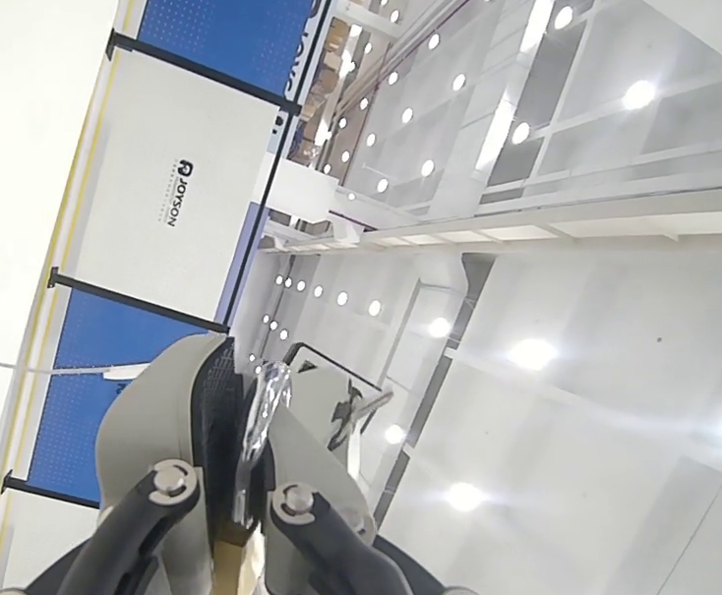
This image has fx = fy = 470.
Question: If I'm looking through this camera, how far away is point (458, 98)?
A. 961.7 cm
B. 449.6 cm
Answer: A.

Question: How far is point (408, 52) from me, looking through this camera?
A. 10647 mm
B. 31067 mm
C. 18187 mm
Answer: A.

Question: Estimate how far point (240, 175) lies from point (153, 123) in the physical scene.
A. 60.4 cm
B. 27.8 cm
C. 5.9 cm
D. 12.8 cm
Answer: A.

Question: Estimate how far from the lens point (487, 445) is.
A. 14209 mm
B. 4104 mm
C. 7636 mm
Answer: C.

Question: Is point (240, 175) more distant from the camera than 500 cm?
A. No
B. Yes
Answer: A.

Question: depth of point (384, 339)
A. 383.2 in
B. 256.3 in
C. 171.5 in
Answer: A.

